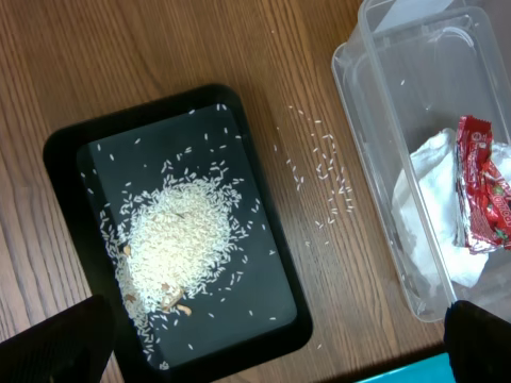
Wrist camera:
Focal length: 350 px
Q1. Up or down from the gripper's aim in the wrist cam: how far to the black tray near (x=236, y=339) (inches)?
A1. 9.1 inches down

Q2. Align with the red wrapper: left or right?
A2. right

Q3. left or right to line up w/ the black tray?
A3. left

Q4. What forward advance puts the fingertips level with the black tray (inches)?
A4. 7.5 inches

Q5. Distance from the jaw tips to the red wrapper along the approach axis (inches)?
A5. 8.4 inches

